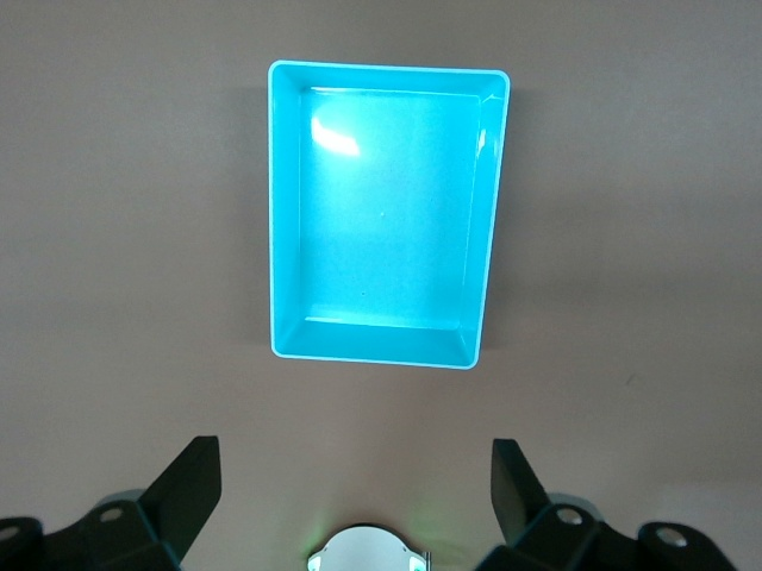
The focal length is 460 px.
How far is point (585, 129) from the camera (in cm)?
55.8
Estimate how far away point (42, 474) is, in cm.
71.9
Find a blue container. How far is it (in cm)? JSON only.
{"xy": [387, 154], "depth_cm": 57.5}
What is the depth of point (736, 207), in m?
0.578
